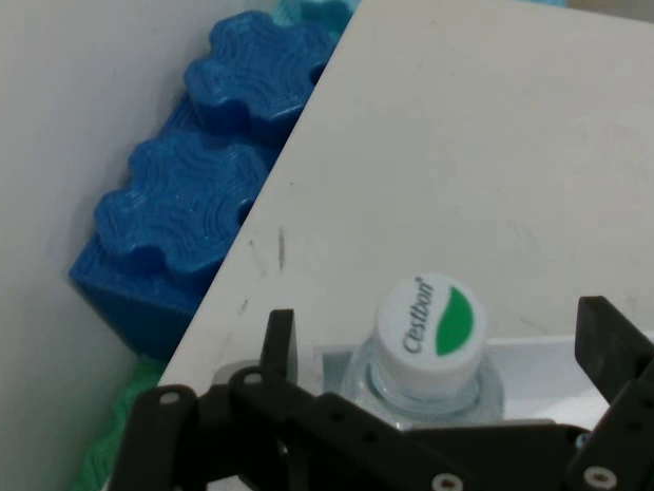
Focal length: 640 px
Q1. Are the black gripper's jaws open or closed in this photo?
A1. Open, jaws wide apart

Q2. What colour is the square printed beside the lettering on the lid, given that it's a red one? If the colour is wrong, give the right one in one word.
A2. Green

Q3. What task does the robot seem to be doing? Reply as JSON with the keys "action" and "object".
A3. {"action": "grasp", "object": "bottle"}

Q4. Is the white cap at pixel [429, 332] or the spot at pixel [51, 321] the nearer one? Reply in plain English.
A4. Of the white cap at pixel [429, 332] and the spot at pixel [51, 321], the lower depth value goes to the white cap at pixel [429, 332].

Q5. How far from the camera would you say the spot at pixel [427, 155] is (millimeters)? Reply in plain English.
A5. The camera sees the spot at pixel [427, 155] at a depth of 446 mm.

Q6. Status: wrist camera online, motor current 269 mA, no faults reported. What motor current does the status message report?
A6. The reported motor current is 269 mA.

